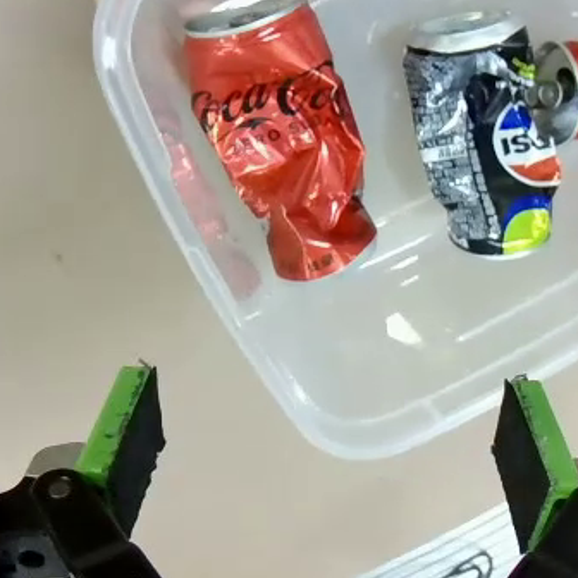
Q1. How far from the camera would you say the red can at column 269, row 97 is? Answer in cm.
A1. 23.6

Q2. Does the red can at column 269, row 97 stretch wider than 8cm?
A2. No.

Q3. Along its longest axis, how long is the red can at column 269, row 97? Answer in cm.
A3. 11.3

